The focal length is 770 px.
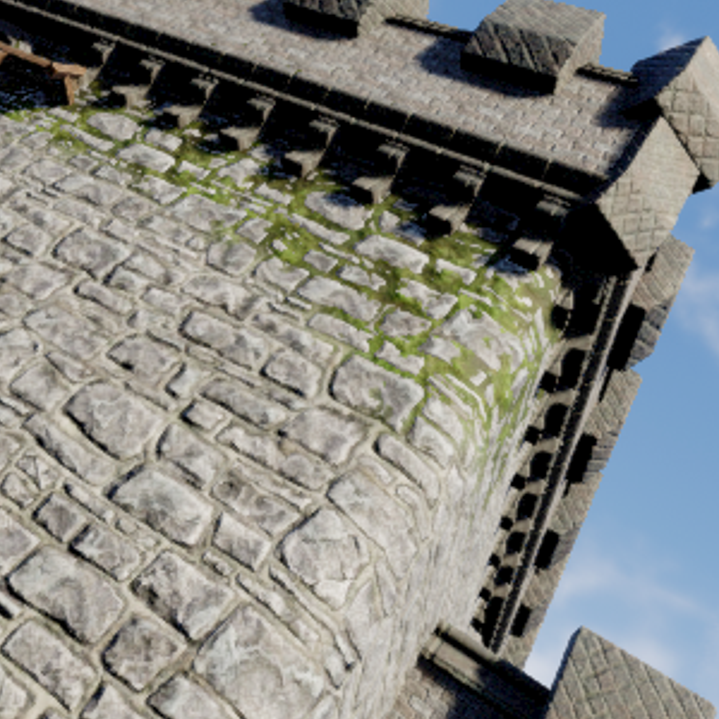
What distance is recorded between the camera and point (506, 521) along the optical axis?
37.5 ft

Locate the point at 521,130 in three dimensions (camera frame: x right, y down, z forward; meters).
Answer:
(1.97, -2.83, 9.18)

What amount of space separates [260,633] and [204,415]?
6.13 ft

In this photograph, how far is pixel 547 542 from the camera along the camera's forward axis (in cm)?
1620

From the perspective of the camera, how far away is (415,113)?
9.24 metres

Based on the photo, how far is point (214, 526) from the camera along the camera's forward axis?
612 cm

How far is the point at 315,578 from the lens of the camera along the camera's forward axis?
5.98 meters

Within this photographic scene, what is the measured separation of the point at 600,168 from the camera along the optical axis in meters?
8.70

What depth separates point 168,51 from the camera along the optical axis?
34.3ft

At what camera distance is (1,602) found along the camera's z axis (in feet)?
18.5

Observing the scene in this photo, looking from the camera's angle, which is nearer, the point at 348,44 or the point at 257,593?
the point at 257,593

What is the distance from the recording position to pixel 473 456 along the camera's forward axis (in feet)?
24.0

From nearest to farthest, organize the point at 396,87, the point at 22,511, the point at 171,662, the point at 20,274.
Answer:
the point at 171,662 → the point at 22,511 → the point at 20,274 → the point at 396,87

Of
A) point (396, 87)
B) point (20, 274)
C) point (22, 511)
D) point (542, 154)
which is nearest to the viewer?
point (22, 511)

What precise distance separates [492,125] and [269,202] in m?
2.93

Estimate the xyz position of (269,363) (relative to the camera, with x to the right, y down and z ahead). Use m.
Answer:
(-0.85, -0.02, 7.20)

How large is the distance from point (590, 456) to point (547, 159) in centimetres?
672

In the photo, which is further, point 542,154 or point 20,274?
point 542,154

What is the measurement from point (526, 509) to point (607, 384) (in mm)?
2820

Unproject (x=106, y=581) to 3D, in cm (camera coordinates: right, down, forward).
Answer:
(-183, 153, 579)

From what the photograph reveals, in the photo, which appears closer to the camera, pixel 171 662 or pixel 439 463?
pixel 171 662

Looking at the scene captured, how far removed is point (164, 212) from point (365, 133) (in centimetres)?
269

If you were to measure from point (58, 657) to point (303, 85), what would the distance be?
7169 mm
